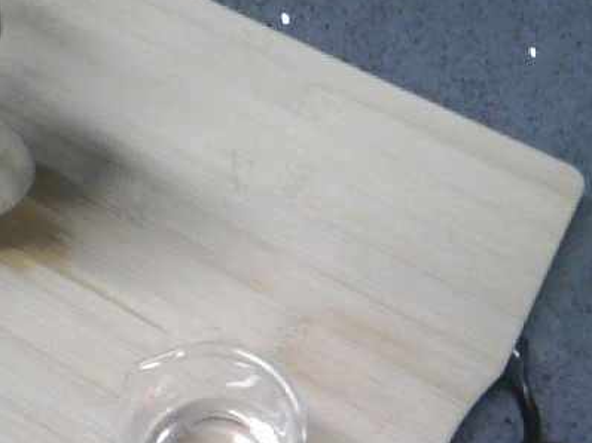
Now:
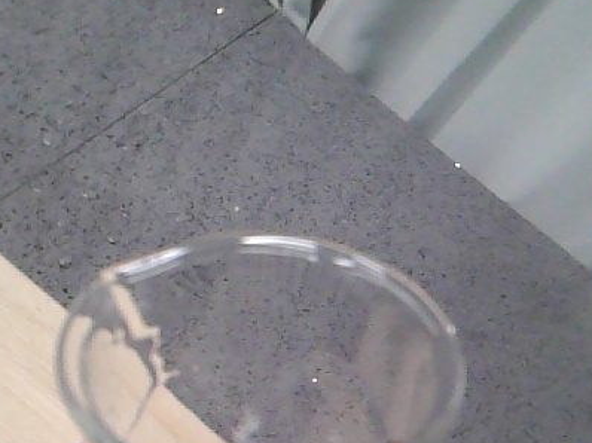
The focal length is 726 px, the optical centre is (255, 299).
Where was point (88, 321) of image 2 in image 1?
moved
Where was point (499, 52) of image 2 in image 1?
out of view
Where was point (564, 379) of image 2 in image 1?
out of view
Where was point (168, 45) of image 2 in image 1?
out of view
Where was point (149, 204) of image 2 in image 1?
out of view
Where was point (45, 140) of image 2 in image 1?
out of view
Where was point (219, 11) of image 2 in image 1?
out of view
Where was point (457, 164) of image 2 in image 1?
out of view
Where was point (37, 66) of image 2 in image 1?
out of view
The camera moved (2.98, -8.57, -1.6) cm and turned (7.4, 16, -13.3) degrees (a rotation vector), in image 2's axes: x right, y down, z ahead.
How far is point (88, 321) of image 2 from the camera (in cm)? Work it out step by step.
Same point in image 1: it moved, so can't triangulate
Estimated depth: about 12.4 cm
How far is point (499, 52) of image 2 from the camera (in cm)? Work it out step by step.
Same point in image 1: out of view, so can't triangulate
Estimated depth: about 52.9 cm
